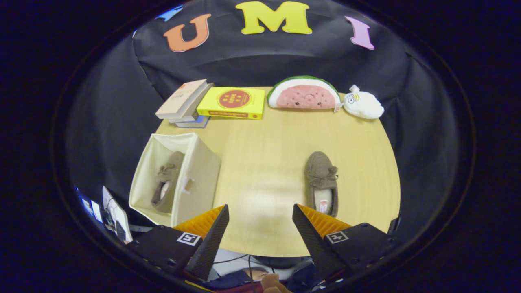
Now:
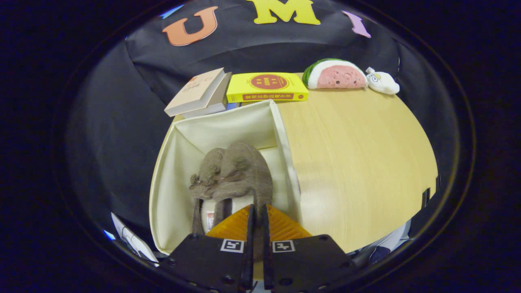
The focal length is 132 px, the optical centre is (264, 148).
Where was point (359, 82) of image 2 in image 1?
[325, 103]
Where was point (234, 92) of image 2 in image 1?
[202, 108]
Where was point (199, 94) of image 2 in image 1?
[177, 106]
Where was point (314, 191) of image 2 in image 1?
[225, 195]
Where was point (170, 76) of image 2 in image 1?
[170, 77]
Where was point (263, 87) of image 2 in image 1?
[226, 105]
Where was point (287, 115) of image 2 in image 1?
[237, 133]
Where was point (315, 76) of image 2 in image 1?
[275, 96]
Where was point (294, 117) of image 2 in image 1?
[239, 134]
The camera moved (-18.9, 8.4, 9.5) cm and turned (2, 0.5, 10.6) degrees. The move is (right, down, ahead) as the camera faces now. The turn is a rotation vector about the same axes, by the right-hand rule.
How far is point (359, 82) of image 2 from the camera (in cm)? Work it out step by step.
Match in image 1: (325, 103)
Lens distortion: too large to triangulate
Depth by eye ≈ 36.4 cm
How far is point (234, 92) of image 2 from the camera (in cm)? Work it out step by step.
Match in image 1: (202, 108)
Lens distortion: too large to triangulate
Depth by eye ≈ 36.9 cm
